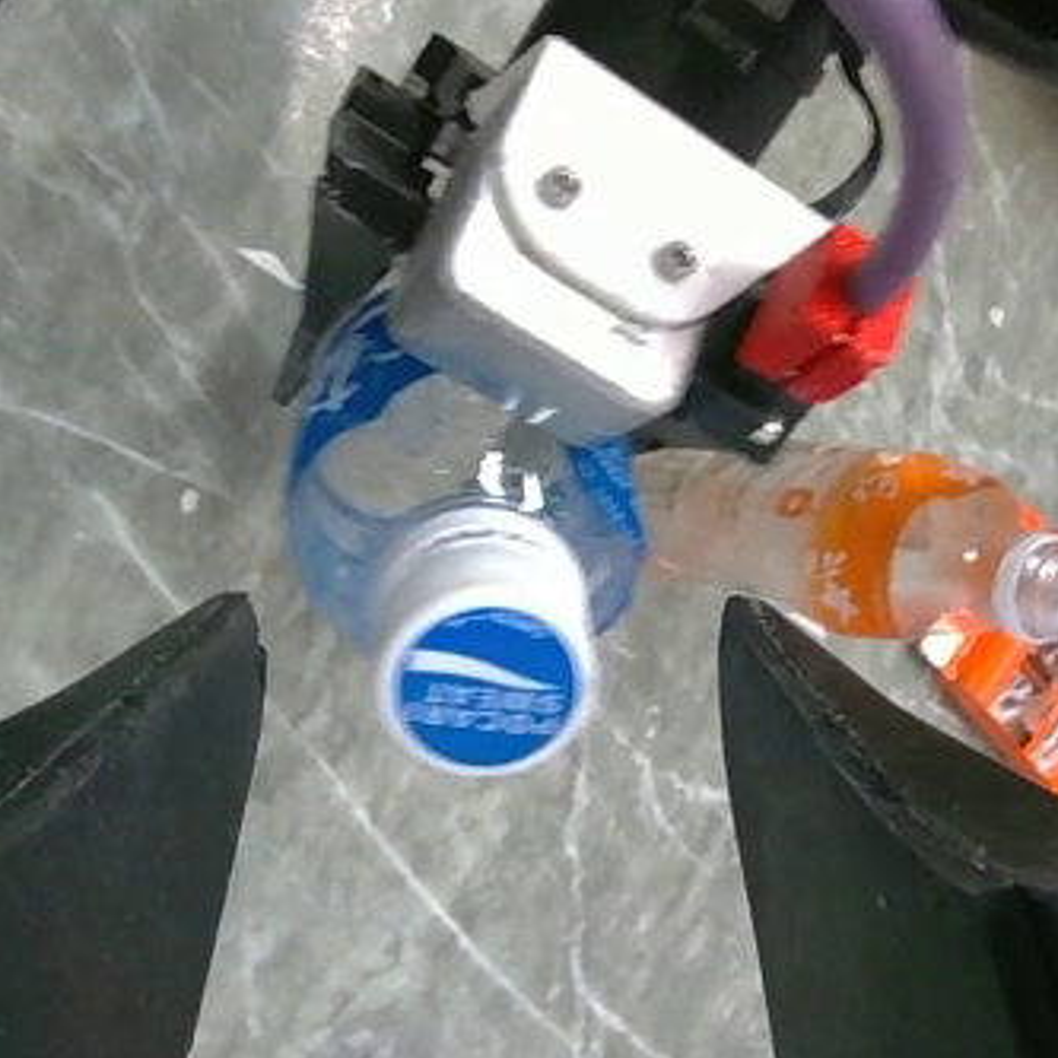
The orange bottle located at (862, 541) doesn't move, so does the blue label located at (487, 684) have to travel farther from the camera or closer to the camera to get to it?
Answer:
farther
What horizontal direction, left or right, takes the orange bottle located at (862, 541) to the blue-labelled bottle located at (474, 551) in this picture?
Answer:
left
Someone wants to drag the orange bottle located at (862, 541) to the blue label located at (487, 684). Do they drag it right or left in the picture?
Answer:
left
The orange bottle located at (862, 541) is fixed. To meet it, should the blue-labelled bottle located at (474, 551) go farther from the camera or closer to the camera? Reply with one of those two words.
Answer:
farther
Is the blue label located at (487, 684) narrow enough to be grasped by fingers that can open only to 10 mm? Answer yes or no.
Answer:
no
